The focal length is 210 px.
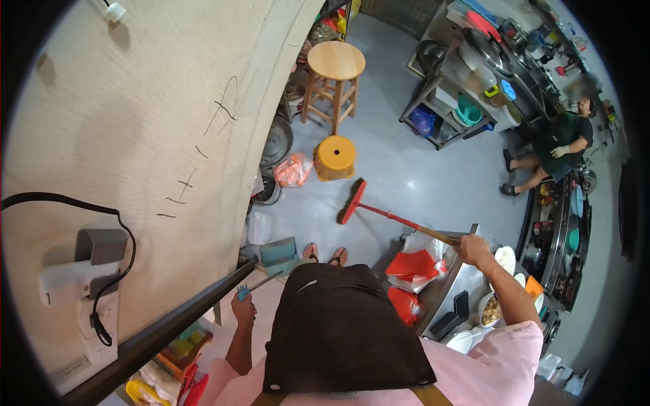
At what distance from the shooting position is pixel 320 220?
1.436 meters

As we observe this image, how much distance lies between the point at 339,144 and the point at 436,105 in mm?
707

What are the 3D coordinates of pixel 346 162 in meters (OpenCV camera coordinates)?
(0.176, -0.308, 1.300)

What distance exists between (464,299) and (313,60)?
50.02 inches

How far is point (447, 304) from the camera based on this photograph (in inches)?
26.21

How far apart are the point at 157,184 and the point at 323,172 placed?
1173 mm

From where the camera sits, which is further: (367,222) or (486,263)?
(367,222)

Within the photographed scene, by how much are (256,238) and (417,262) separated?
0.880 metres

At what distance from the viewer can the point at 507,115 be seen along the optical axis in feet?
3.844

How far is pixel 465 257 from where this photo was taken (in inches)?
17.02

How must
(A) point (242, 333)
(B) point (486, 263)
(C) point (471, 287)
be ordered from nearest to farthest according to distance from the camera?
(B) point (486, 263) → (A) point (242, 333) → (C) point (471, 287)

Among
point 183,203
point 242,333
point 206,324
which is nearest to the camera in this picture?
point 183,203

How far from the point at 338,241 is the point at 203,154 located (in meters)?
1.207

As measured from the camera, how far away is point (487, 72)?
649 mm

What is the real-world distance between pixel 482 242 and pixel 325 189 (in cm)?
117.4

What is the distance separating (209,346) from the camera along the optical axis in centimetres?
132.4

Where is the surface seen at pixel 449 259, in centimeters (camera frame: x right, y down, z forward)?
(59.4, 22.4, 79.6)

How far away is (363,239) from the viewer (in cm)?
145.3

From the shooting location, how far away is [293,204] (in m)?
1.464

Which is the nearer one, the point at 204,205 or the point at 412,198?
the point at 204,205

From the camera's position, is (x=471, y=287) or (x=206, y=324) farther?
(x=206, y=324)

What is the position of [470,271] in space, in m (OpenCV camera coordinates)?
(0.658, 0.267, 0.695)

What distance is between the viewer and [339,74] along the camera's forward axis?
80.4 cm
